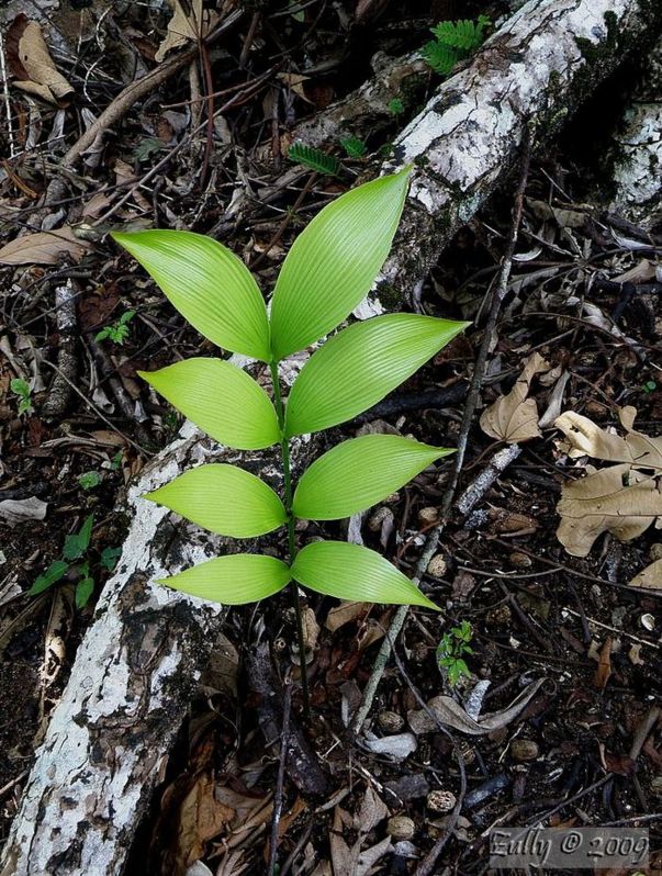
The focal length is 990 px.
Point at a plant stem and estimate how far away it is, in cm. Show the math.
Position in the image: (292, 534)
Edges: (276, 362), (309, 718)
Size in the image = sqrt((309 - 276)**2 + (718 - 362)**2) = 358 px
Real size ~ 18.3 cm
Depth = focal length * real size / size in the image = 990 * 18.3 / 358 = 50.6 cm
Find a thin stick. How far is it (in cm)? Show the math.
Position in the image: (458, 458)
Edges: (357, 734), (528, 133)
Size in the image = sqrt((528 - 357)**2 + (734 - 133)**2) = 625 px
Real size ~ 39.8 cm
Depth = focal length * real size / size in the image = 990 * 39.8 / 625 = 63.0 cm
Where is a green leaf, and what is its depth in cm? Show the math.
Position in the image: (335, 262)
Edges: (273, 355), (407, 168)
Size in the image = sqrt((407 - 273)**2 + (355 - 168)**2) = 230 px
Real size ~ 11.1 cm
Depth = focal length * real size / size in the image = 990 * 11.1 / 230 = 47.8 cm
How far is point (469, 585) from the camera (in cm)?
65.5
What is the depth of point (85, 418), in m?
0.789
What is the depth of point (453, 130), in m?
0.701
